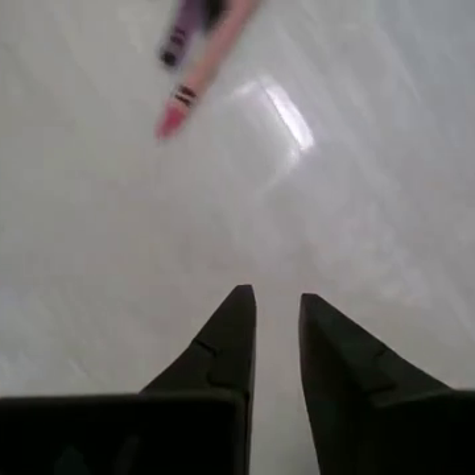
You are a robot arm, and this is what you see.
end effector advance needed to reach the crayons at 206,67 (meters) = 0.11
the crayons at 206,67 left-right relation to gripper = left
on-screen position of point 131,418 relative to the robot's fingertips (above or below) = below
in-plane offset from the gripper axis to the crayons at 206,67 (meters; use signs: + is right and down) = -0.03, -0.06
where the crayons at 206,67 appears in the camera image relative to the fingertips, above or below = above
